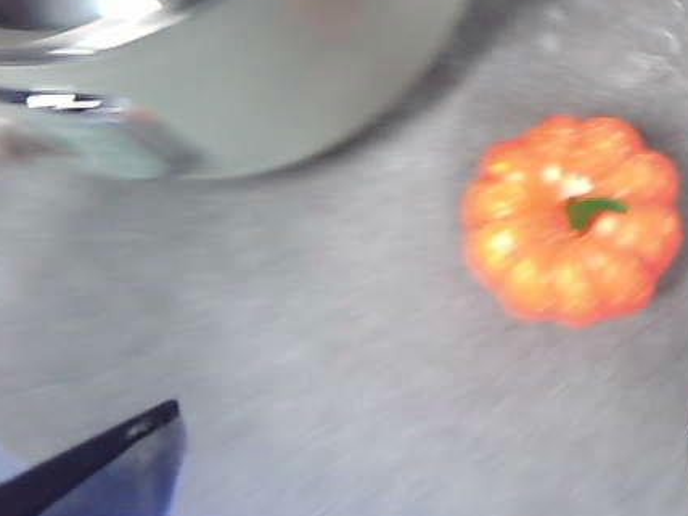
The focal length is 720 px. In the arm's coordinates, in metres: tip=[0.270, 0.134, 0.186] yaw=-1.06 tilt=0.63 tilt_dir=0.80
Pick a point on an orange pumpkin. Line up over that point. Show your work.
Orange pumpkin: at (573, 222)
Spot straight below the gripper: (520, 438)
Offset right in the picture ~ 0.025 m
Offset up in the picture ~ 0.075 m
Picture right, in the arm's axes = (cos(yaw), sin(yaw)) = (cos(-1.06), sin(-1.06)) = (0.489, -0.872)
Picture up, in the arm's axes = (-sin(yaw), cos(yaw)) = (0.872, 0.489)
Move = offset right * picture right + offset up * picture up = 0.025 * (0.489, -0.872) + 0.075 * (0.872, 0.489) = (0.078, 0.015) m
New position = tip + move = (0.270, 0.134) + (0.078, 0.015) = (0.348, 0.149) m
Distance to move = sqrt(0.078**2 + 0.015**2) = 0.079 m
Lined up before the move (within 0.02 m)? 0.079 >= 0.02, so no
